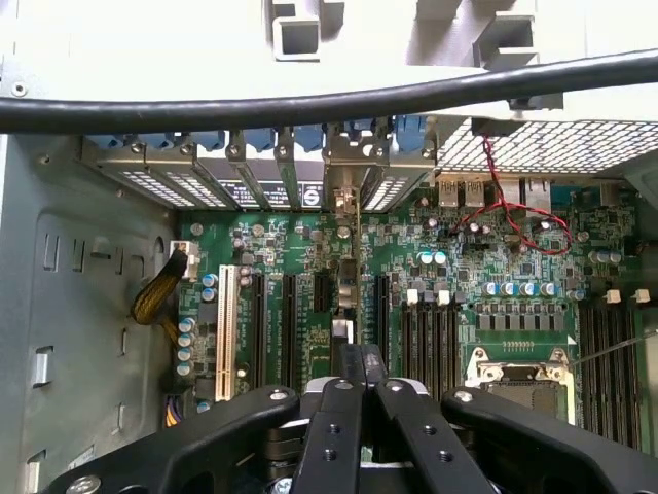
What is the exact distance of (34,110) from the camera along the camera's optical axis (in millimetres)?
116

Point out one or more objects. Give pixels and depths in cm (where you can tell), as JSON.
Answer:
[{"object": "black cable", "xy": [308, 102]}, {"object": "gpu", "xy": [346, 283], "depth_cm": 21.2}]

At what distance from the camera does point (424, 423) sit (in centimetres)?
9.1

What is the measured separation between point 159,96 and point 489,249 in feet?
0.760

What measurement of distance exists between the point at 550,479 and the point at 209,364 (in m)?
0.223

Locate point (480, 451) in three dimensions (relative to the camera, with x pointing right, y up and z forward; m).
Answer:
(0.039, -0.051, 0.103)

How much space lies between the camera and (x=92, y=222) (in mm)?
179

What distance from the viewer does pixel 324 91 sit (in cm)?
12.9

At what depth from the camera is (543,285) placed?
0.915 ft

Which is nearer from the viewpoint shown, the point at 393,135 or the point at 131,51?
the point at 393,135

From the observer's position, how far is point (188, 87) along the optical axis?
0.127 meters

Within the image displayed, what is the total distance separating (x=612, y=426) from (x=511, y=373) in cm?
7.8

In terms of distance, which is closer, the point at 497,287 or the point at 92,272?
the point at 92,272

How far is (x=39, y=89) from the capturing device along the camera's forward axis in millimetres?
125

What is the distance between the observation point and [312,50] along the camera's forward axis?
0.947ft

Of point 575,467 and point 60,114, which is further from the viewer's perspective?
point 60,114

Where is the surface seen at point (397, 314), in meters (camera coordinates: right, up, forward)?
(0.047, -0.043, 0.275)
